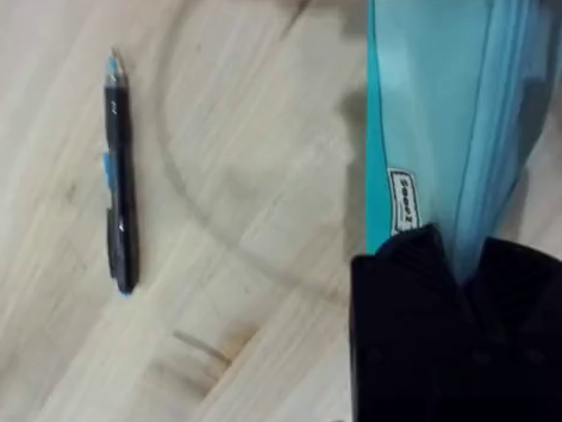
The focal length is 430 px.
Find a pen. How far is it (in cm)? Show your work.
Position in the image: (118, 185)
Edges: (111, 50), (126, 293)
Size in the image = sqrt((126 - 111)^2 + (293 - 50)^2) = 243 px
Physical size ≈ 14.6 cm
Depth = focal length * physical size / size in the image = 430 * 14.6 / 243 = 25.8 cm
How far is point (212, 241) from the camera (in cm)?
27.6
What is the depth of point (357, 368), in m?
0.123
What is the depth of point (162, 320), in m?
0.294
